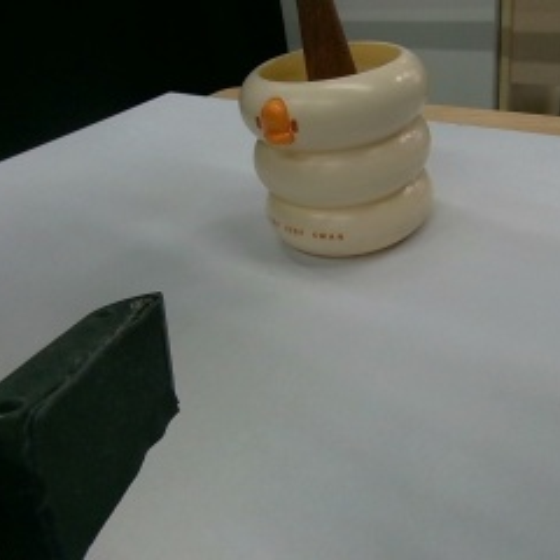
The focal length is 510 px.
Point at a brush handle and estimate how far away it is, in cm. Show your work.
Location: (330, 64)
Edge pixels: (301, 41), (343, 34)
Size in the image = sqrt((343 - 301)^2 + (41 - 34)^2) = 43 px
Real size: about 2.2 cm
Depth = focal length * real size / size in the image = 510 * 2.2 / 43 = 26.1 cm
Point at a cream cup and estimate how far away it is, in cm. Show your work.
Location: (330, 232)
Edge pixels: (277, 230), (429, 208)
Size in the image = sqrt((429 - 277)^2 + (230 - 208)^2) = 154 px
Real size: about 9.0 cm
Depth = focal length * real size / size in the image = 510 * 9.0 / 154 = 29.8 cm
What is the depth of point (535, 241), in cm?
28.8
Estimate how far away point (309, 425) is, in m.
0.20
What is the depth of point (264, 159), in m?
0.28
